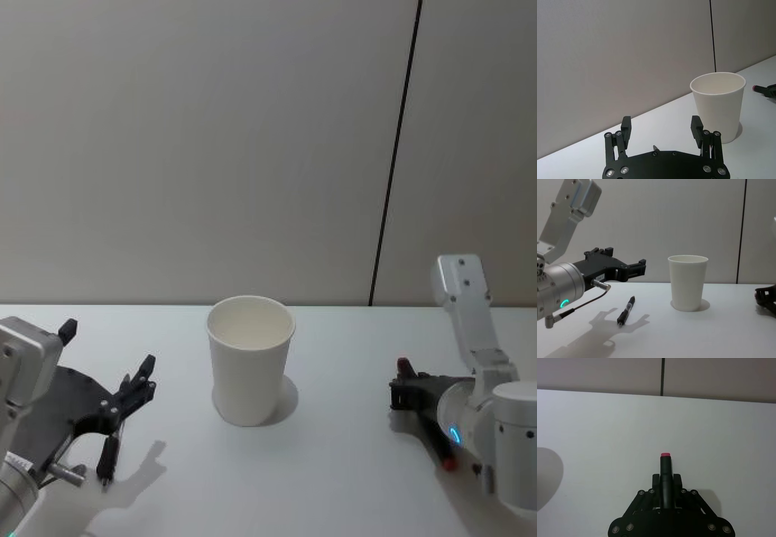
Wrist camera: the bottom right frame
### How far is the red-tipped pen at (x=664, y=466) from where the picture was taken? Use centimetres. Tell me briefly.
Approximately 16.7 centimeters.

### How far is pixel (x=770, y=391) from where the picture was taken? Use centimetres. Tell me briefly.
Approximately 24.3 centimeters.

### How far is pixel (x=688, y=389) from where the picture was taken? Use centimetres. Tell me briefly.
Approximately 25.3 centimeters.

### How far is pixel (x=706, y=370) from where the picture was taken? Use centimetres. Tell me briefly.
Approximately 22.1 centimeters.

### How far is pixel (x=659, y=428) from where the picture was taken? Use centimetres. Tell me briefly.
Approximately 22.1 centimeters.

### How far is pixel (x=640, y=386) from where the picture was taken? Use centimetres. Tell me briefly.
Approximately 25.5 centimeters.

